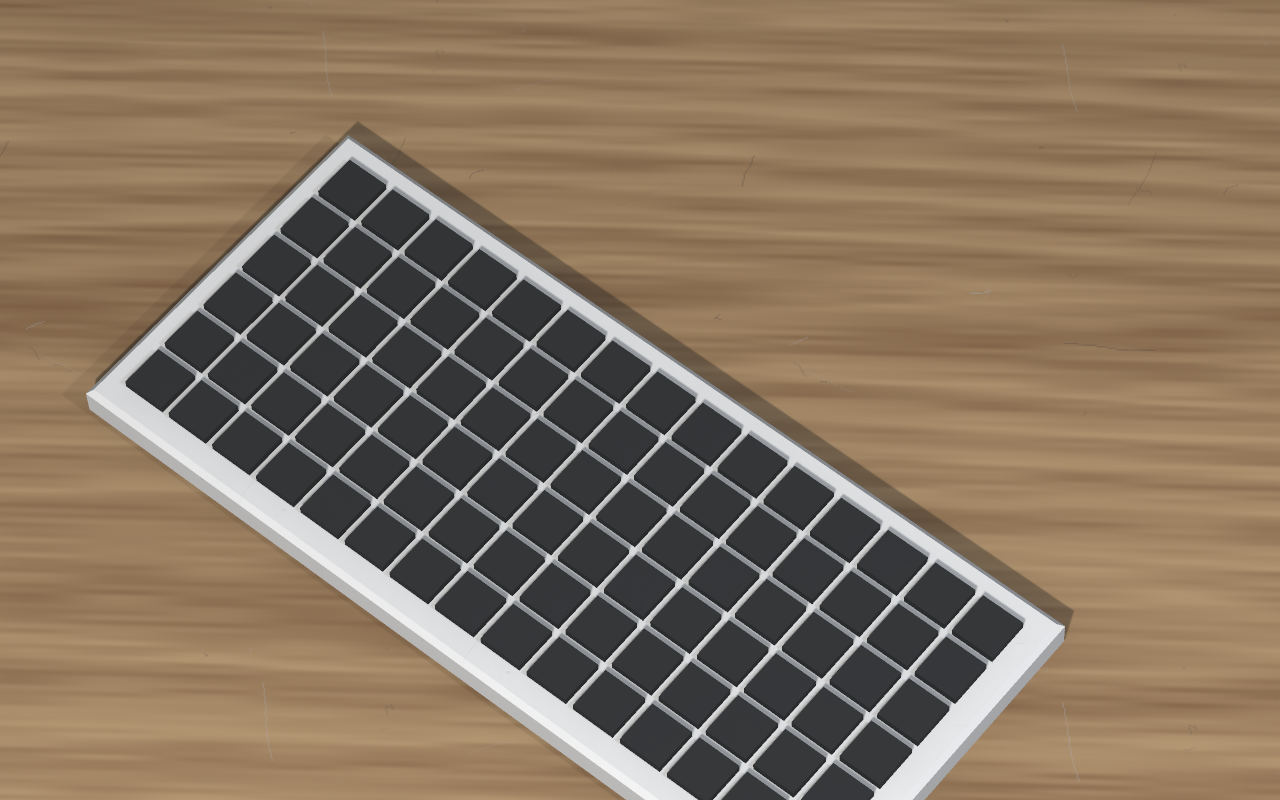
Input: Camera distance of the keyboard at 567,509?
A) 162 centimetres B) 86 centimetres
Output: A
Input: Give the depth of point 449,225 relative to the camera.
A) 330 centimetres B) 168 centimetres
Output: B
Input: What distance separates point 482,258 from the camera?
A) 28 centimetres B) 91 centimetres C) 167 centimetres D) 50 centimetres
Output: C
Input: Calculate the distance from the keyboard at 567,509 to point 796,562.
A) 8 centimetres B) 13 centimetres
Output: A
